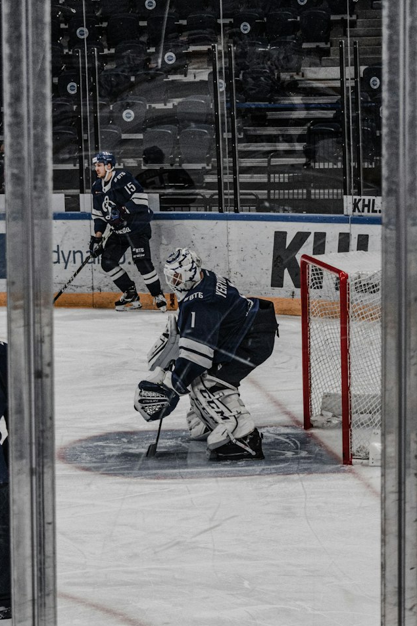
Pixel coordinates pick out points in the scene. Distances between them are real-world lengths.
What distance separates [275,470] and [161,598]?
3.07 meters

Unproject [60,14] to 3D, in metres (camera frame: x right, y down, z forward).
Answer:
(-0.74, -1.50, 13.20)

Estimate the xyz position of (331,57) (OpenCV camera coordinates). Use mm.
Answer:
(826, -1712, 17619)

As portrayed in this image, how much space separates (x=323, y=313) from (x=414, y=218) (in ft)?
26.7

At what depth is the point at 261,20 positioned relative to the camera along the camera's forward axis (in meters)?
18.5

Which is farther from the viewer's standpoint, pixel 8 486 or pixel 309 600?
pixel 309 600

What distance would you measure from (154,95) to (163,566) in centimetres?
1141

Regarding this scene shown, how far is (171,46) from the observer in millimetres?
18357

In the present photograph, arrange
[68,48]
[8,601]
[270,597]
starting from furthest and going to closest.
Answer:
1. [68,48]
2. [270,597]
3. [8,601]

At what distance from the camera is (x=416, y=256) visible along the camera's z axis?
12.2ft

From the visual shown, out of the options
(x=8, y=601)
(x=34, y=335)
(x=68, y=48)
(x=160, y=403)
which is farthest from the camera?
(x=68, y=48)

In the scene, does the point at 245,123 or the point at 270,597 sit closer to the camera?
the point at 270,597

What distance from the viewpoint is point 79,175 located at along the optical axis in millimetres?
14484

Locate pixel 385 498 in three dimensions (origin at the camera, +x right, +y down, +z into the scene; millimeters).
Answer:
(254, 266, 3757)

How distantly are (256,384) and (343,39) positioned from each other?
15.0 feet

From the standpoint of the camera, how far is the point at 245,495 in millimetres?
9160

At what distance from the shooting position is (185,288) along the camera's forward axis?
380 inches

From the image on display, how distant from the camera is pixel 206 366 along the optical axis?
9.64 meters

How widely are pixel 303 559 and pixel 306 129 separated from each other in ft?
35.3

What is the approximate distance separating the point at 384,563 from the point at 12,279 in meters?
0.76

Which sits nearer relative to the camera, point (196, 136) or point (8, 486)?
point (8, 486)

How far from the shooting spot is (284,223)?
17050 millimetres

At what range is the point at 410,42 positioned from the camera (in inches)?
144
